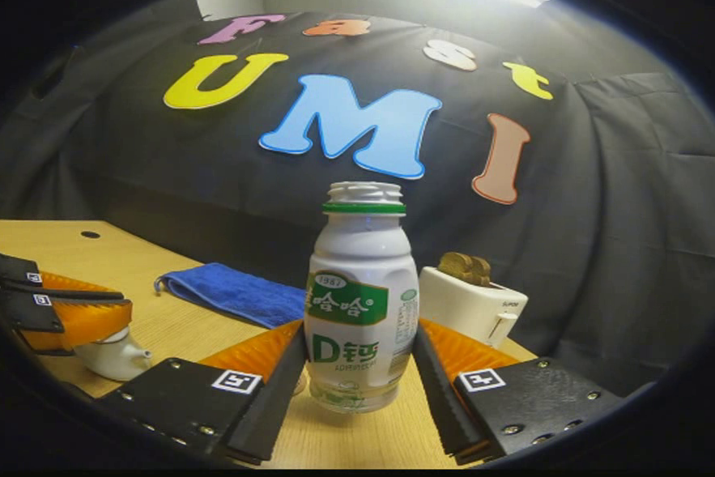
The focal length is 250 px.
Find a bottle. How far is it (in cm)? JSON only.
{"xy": [361, 285], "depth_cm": 10.1}
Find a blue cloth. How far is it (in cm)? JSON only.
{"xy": [217, 287], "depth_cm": 32.1}
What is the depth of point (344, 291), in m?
0.103
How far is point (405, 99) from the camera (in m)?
0.463
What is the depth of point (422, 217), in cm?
49.6
